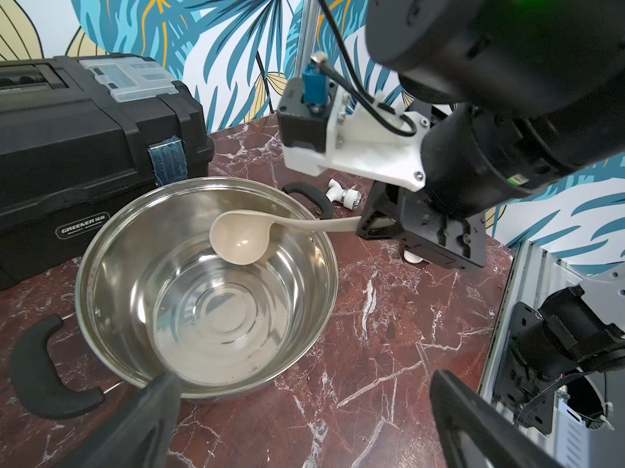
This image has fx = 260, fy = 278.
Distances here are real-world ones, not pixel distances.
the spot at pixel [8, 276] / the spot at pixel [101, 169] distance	170 millimetres
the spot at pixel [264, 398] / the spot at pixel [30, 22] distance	579 millimetres
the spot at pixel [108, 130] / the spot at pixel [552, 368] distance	649 millimetres
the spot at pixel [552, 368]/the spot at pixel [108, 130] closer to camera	the spot at pixel [108, 130]
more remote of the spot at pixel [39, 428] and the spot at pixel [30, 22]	the spot at pixel [30, 22]
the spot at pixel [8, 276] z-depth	311 millimetres
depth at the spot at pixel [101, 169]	316 millimetres
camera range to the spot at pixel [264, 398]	312 millimetres
